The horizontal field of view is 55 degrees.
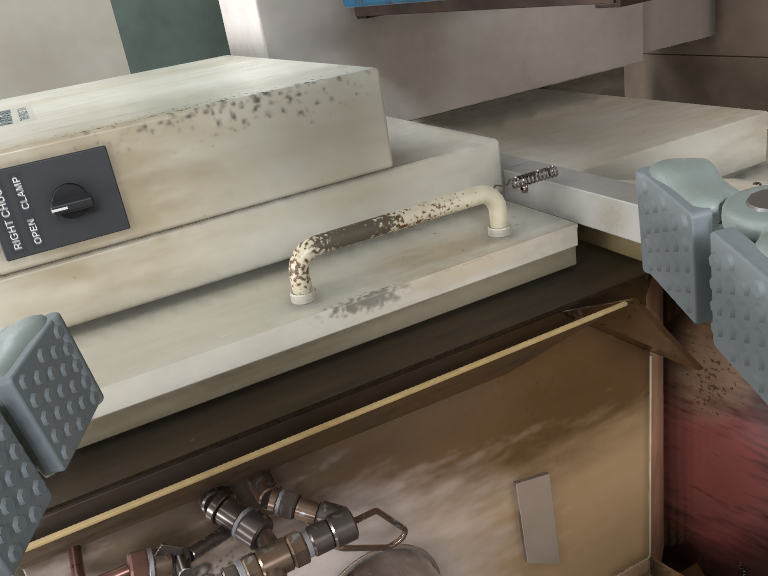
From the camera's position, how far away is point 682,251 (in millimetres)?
127

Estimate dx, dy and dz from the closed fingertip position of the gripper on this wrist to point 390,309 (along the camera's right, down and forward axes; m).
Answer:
(0.012, 0.020, 0.548)

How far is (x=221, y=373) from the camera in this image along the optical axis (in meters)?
0.642

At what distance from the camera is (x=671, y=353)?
2.528ft

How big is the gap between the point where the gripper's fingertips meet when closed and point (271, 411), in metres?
0.491

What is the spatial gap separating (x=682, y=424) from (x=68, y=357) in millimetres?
1051

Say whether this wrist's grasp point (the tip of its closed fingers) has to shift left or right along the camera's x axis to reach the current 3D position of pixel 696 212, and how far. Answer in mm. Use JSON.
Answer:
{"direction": "right", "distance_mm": 57}

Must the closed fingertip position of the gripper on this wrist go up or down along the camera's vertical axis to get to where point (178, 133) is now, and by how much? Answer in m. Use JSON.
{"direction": "up", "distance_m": 0.146}

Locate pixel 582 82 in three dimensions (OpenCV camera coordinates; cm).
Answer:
(43.4, -45.0, 160.5)

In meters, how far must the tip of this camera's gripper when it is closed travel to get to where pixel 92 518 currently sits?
0.464

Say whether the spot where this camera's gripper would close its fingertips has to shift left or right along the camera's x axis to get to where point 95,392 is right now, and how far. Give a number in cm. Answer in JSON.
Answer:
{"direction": "left", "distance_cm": 5.4}

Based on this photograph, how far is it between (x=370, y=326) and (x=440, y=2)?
0.429m

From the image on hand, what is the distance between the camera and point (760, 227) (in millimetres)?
111

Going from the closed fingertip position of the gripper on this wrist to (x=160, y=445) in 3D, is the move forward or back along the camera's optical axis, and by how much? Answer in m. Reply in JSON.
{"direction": "forward", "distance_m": 0.449}

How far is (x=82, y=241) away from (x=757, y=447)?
0.862 metres

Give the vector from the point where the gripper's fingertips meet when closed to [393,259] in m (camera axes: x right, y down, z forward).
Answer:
(0.016, -0.029, 0.608)

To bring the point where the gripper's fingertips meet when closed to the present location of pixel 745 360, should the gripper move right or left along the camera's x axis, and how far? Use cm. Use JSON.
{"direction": "right", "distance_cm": 6.1}

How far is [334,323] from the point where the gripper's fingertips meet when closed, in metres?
0.527

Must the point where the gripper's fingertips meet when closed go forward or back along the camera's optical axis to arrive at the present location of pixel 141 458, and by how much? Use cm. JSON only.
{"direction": "forward", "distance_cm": 43.6}

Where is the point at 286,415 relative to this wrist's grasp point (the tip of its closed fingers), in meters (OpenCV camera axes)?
(-0.075, 0.107, 0.464)
